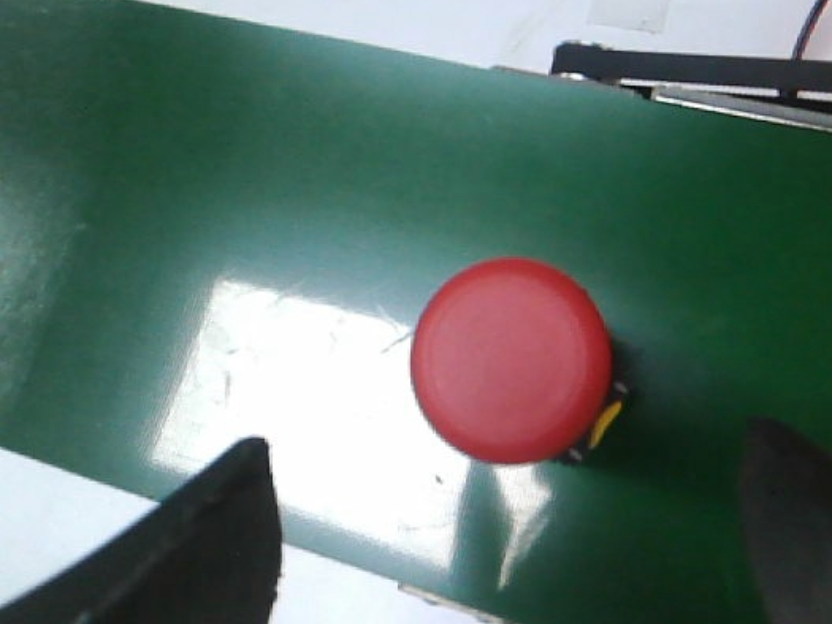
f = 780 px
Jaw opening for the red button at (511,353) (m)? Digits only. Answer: 0.033
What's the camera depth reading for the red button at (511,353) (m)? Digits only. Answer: 0.127
